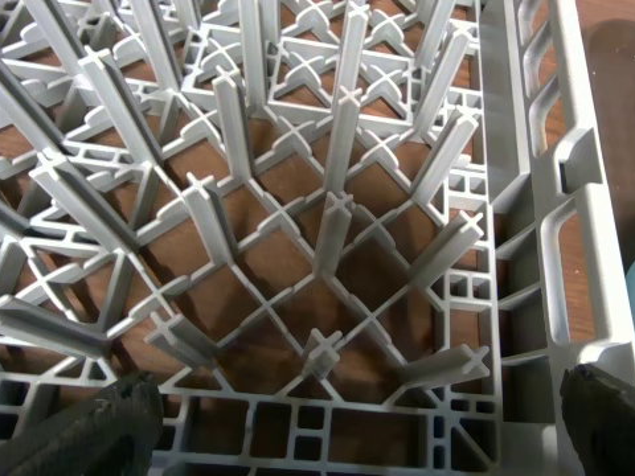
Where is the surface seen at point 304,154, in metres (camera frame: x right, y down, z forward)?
(-0.007, -0.052, 0.271)

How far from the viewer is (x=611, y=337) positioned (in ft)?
0.483

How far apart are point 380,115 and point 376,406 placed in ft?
0.615

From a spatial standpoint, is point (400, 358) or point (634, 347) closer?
point (634, 347)

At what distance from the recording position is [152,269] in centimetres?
24.8

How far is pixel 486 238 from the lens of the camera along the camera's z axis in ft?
0.833

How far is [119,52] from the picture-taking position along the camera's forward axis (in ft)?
0.952

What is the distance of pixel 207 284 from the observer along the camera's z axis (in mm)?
245

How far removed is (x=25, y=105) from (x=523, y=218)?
269 mm

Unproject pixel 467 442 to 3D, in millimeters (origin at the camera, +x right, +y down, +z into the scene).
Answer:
(76, 103, 210)

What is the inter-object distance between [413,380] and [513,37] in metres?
0.220

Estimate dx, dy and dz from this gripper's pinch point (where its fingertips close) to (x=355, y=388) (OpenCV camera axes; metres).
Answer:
(0.012, 0.046, 0.134)

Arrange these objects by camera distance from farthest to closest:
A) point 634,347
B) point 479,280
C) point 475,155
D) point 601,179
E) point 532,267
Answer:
point 475,155 → point 479,280 → point 532,267 → point 601,179 → point 634,347

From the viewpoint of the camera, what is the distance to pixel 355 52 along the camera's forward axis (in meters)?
0.227

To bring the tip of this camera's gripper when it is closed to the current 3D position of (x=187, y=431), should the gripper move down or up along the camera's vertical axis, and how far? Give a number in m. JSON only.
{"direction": "down", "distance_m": 0.060}

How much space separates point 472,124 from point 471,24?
18.6 centimetres

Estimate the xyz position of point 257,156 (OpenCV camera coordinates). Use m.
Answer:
(-0.038, -0.052, 0.280)

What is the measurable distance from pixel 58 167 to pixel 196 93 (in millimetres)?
131

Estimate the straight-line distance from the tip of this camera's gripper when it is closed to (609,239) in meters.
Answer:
0.129

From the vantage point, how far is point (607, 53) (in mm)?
335

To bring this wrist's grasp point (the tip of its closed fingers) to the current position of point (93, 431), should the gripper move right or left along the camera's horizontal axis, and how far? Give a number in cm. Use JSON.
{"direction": "left", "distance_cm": 4.6}

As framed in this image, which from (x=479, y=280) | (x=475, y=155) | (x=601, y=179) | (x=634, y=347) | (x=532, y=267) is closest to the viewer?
(x=634, y=347)

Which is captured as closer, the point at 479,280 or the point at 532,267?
the point at 532,267

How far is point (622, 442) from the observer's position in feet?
0.234

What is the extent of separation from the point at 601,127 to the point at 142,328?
341 mm

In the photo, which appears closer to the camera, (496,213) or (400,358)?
(400,358)

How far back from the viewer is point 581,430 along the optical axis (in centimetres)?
8.5
